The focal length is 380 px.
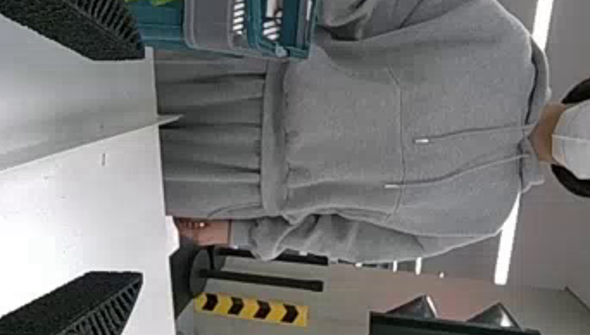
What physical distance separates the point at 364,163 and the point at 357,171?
0.019 meters

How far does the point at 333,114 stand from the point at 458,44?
230mm

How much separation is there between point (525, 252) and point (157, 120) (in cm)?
390.3

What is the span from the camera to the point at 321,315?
2.463m

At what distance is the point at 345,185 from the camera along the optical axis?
25.75 inches

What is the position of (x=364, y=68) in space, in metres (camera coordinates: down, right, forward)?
(-0.164, 0.115, 0.620)

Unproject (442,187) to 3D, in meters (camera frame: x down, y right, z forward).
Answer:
(0.034, 0.250, 0.641)

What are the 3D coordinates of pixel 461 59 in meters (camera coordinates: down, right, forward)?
(-0.174, 0.268, 0.607)

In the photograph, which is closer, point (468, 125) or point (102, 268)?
point (102, 268)

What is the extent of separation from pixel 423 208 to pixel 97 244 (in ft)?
1.689

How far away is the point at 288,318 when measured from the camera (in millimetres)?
2477

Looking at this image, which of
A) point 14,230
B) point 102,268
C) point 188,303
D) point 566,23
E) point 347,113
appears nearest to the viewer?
point 14,230

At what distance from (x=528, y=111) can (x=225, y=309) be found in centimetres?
235.1

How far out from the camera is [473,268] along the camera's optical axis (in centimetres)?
502.5

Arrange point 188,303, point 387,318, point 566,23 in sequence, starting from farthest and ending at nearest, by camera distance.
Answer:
1. point 566,23
2. point 188,303
3. point 387,318

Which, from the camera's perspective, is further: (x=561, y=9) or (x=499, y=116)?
(x=561, y=9)

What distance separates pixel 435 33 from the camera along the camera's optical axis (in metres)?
0.608

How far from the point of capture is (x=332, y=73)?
2.013 ft

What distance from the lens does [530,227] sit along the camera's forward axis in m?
3.494

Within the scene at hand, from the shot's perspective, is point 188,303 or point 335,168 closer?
point 335,168

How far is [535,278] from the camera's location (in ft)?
10.885

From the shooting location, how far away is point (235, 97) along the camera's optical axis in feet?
2.105

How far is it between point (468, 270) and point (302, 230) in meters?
5.203
